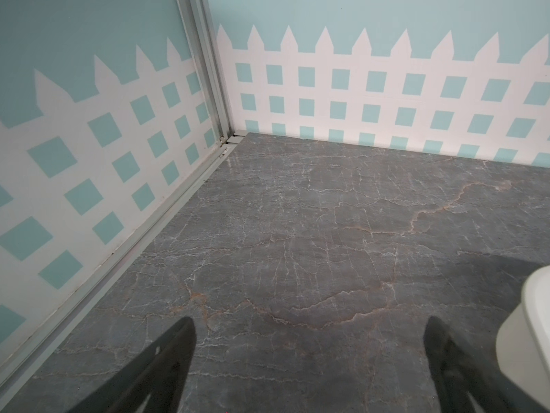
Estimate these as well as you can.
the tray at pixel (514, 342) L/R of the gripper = right
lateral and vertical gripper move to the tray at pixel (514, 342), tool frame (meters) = 0.138 to the right, then 0.061 down
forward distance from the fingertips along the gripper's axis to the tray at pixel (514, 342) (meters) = 0.034
